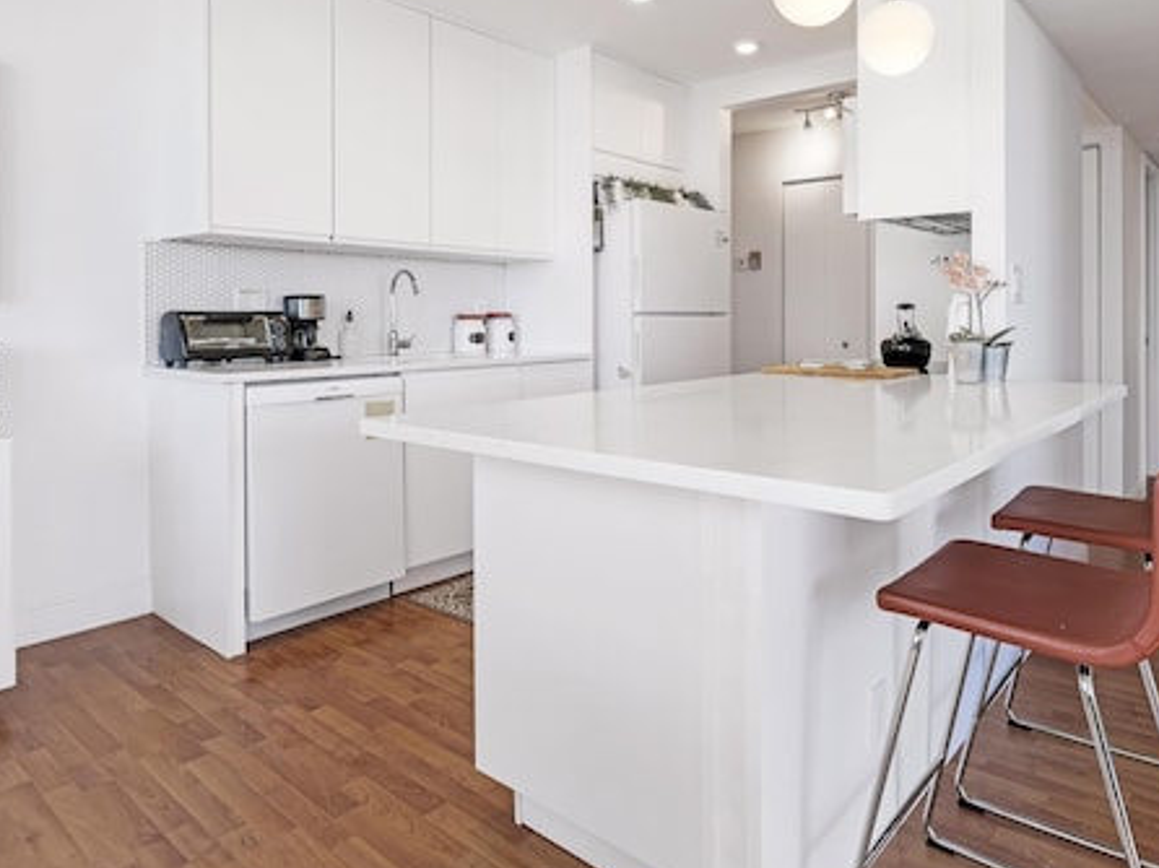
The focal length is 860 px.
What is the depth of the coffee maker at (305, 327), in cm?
347.9
